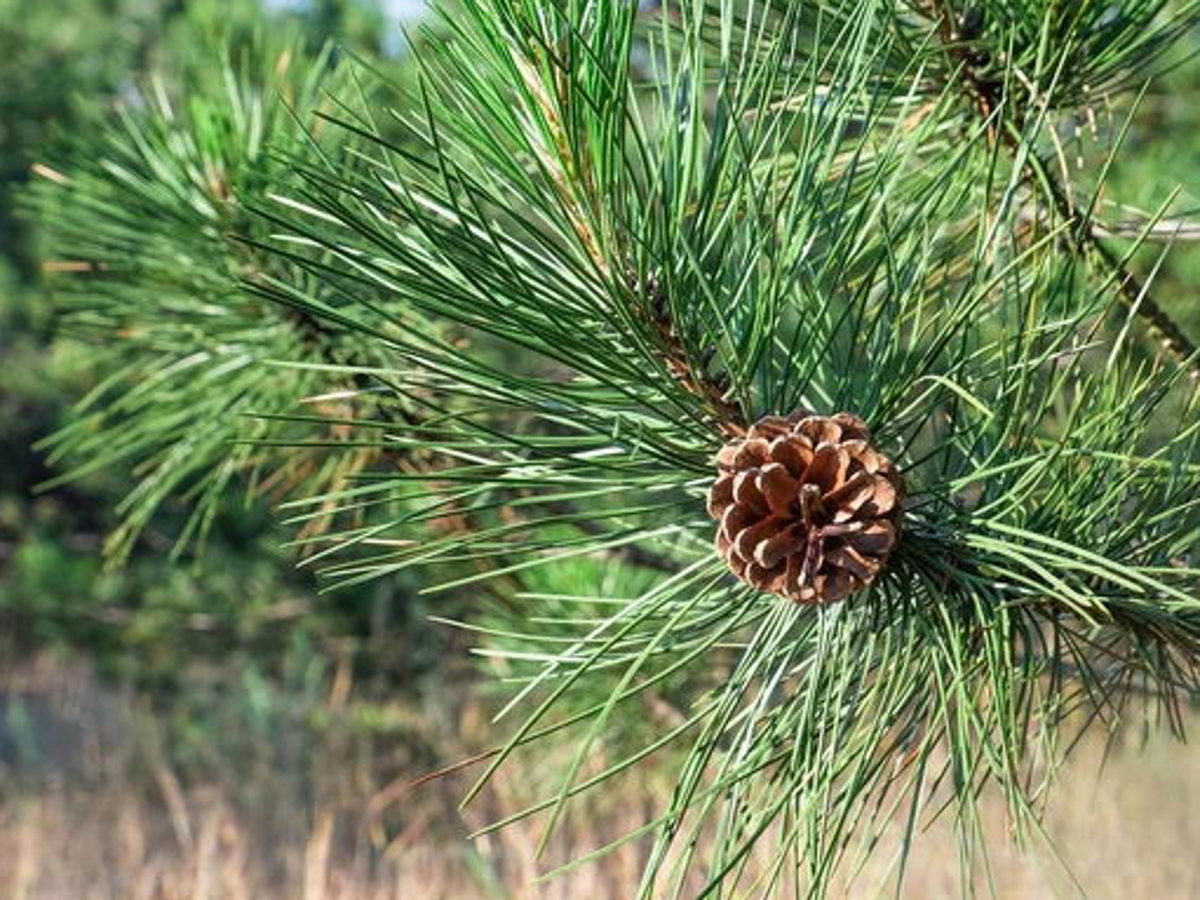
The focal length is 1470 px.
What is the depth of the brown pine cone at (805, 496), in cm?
43.5
